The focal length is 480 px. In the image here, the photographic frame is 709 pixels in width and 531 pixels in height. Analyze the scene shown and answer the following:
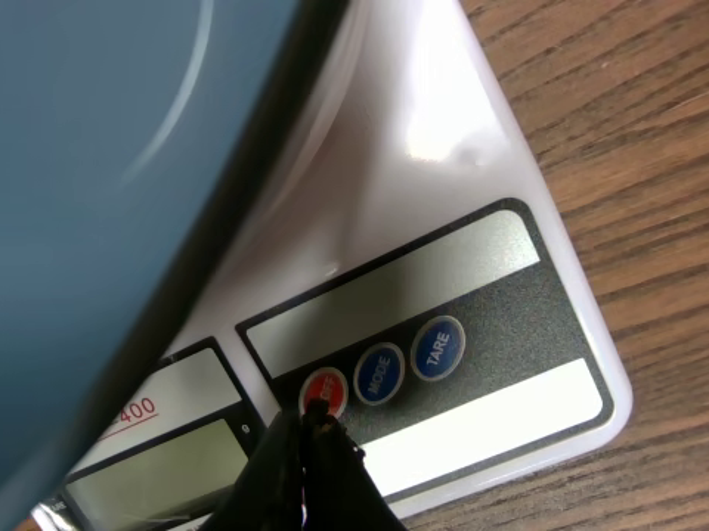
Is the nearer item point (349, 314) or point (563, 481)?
point (349, 314)

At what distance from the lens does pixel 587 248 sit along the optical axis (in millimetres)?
121

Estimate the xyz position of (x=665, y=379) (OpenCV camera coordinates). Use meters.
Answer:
(0.075, 0.028, 0.123)

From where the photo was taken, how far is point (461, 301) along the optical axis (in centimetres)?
10.5

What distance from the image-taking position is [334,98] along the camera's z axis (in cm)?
9.9

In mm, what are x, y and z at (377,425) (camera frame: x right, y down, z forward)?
(5, 37, 112)

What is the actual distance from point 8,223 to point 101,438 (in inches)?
2.32

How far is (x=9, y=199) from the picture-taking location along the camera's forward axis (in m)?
0.111

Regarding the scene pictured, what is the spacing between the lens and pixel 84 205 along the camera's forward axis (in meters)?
0.111

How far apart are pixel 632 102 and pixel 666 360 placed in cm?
6.2

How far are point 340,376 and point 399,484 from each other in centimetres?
3.1

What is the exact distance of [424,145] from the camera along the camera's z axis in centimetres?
10.0

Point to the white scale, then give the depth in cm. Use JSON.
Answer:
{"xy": [486, 295], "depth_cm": 10.5}

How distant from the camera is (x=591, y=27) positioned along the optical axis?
0.380ft

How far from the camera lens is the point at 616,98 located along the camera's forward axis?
11.7 cm

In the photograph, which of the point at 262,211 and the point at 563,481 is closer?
the point at 262,211

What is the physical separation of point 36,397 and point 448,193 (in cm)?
10.9
